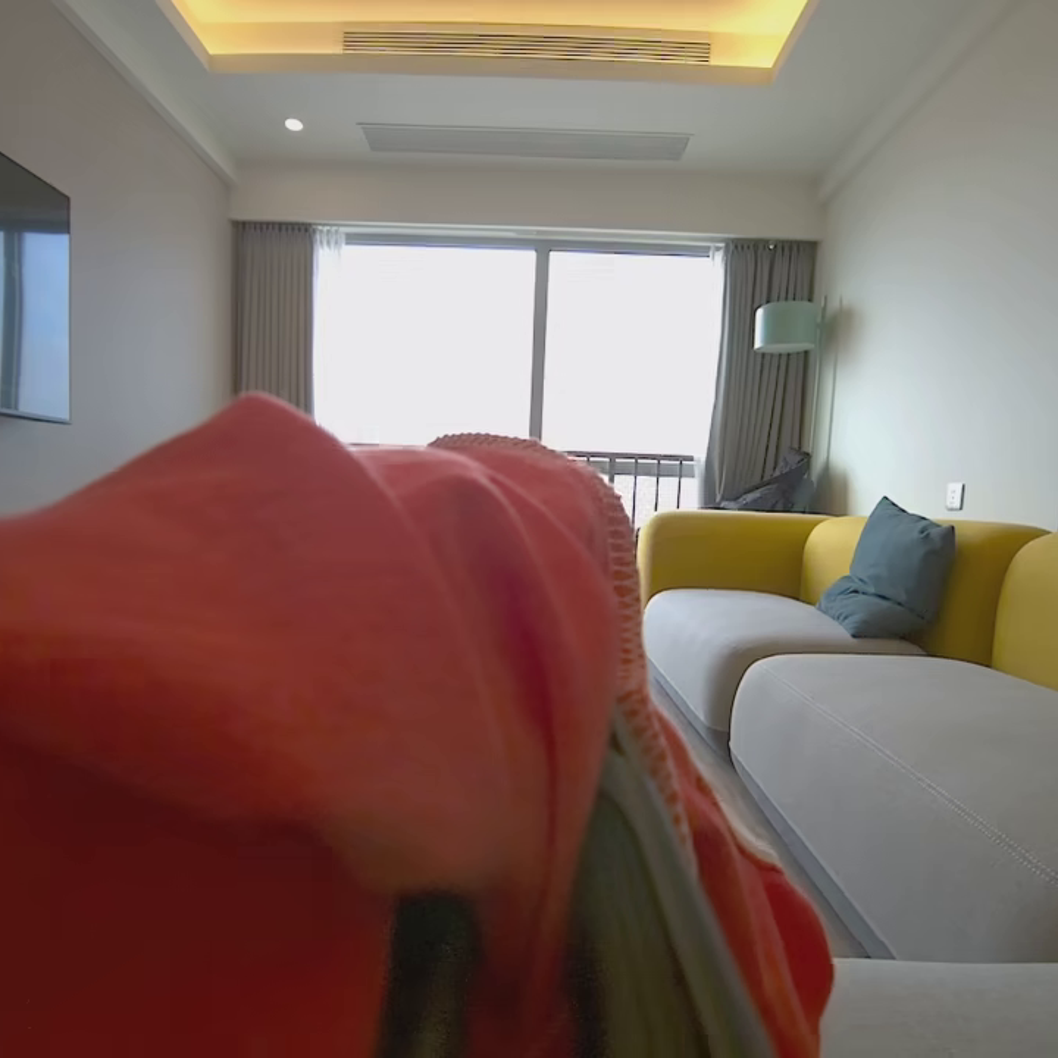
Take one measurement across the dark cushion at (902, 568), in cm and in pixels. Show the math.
True span: about 31.4 cm
Opposite edges: (861, 637), (930, 521)
Span in the image = sqrt((930 - 861)^2 + (637 - 521)^2) = 135 px
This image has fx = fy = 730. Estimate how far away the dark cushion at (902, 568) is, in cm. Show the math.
Distance from the camera = focal length * true span / span in the image = 730 * 31.4 / 135 = 169.8 cm
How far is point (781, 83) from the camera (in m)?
2.834
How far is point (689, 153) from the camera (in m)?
3.401
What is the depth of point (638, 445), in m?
3.751
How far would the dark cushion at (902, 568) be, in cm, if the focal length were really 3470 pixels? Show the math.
Distance from the camera = focal length * true span / span in the image = 3470 * 31.4 / 135 = 807.1 cm
